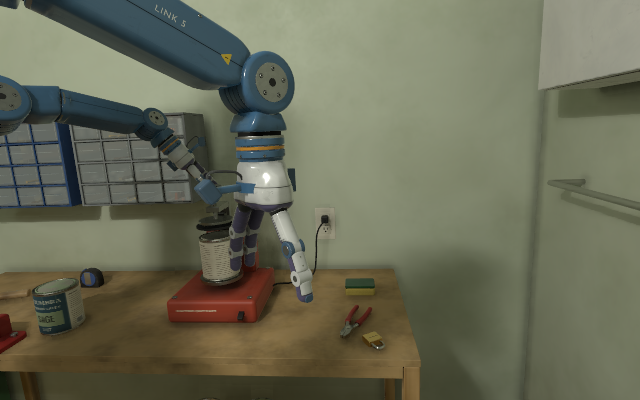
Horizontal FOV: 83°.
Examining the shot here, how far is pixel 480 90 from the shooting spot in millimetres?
1225

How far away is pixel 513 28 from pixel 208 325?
132.1cm

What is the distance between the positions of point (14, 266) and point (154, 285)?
706mm

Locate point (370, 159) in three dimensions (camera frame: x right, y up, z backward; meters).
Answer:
(0.181, 0.145, -1.300)

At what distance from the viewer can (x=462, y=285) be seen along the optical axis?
1.360 m

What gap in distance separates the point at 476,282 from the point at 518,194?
0.355 metres

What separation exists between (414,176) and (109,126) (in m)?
0.953

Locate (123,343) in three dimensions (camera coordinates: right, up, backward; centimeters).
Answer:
(-51.2, -37.4, -94.4)

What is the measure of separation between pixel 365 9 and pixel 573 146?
0.773 meters

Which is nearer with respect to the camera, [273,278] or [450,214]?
[273,278]

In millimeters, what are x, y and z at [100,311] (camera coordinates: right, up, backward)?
(-682, -347, -1126)

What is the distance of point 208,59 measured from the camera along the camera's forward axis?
361 mm

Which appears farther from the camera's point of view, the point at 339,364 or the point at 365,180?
the point at 365,180

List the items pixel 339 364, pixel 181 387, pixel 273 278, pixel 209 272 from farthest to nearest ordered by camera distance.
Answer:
1. pixel 181 387
2. pixel 273 278
3. pixel 209 272
4. pixel 339 364

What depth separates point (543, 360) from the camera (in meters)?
1.261

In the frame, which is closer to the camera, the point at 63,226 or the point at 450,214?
the point at 450,214

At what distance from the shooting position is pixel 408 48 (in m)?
1.219

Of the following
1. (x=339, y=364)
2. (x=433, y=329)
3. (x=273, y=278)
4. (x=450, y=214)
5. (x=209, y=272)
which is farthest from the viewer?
(x=433, y=329)

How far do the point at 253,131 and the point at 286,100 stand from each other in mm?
54

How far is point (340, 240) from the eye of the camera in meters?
1.367

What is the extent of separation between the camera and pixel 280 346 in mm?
900

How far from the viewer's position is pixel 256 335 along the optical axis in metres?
0.954

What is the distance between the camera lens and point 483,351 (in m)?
1.403
